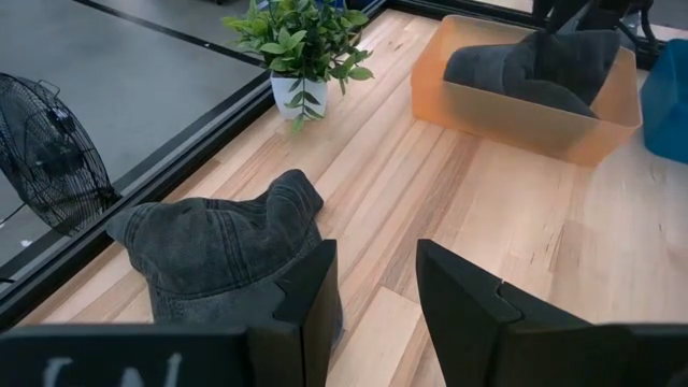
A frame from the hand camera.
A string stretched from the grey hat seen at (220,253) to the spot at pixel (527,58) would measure 38.9 centimetres.
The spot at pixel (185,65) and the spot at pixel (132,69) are 32.1 centimetres apart.
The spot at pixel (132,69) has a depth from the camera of 214.8 centimetres.
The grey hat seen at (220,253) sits 27.0 centimetres from the camera.
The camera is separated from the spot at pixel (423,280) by 9.6 centimetres.
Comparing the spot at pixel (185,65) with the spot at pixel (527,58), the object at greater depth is the spot at pixel (185,65).
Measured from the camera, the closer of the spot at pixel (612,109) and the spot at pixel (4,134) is the spot at pixel (612,109).
